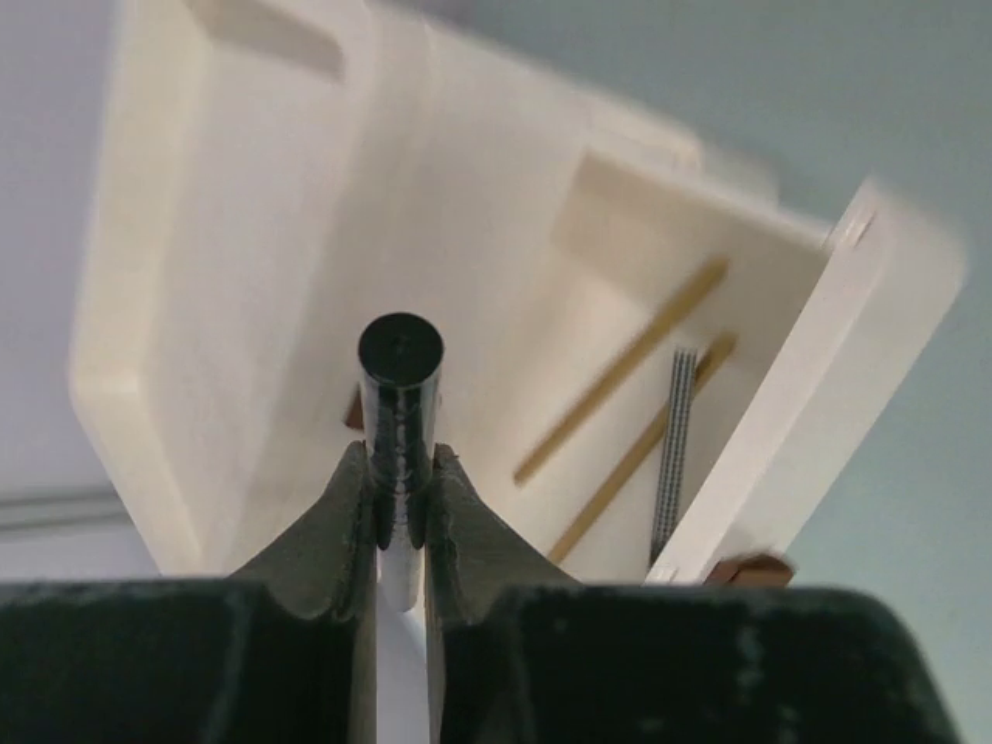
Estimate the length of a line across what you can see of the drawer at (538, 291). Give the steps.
Real size: about 40.0 cm
Opposite edges: (82, 283), (952, 299)
Size in pixels = sqrt((952 - 82)^2 + (299 - 283)^2) = 870 px
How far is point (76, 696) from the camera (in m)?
0.031
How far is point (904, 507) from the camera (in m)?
0.295
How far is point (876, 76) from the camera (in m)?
0.306
